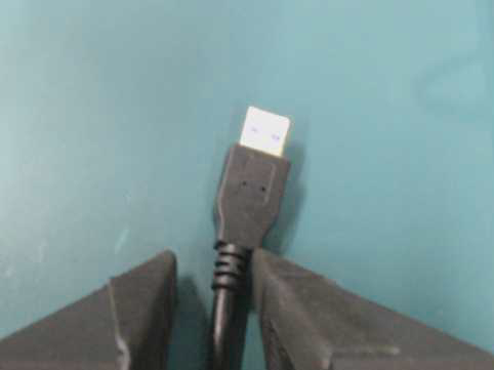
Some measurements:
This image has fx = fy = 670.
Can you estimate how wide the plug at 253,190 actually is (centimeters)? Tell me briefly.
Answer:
Width-wise, the plug at 253,190 comes in at 1.2 cm.
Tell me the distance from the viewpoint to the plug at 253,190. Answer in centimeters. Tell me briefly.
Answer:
Seen from the camera, the plug at 253,190 lies at a depth of 13.4 cm.
